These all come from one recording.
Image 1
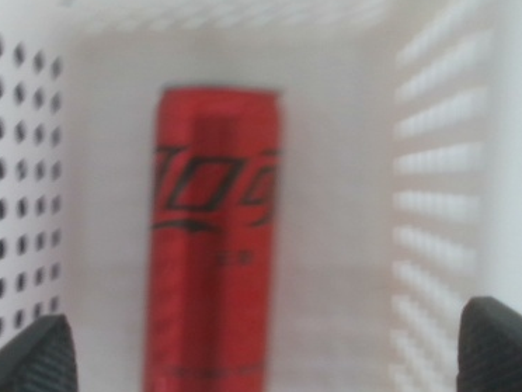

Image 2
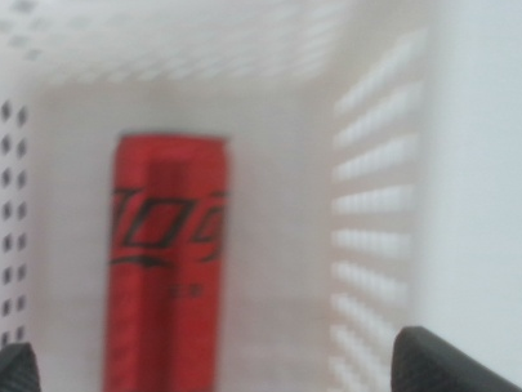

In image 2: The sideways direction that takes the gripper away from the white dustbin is left.
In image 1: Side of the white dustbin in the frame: right.
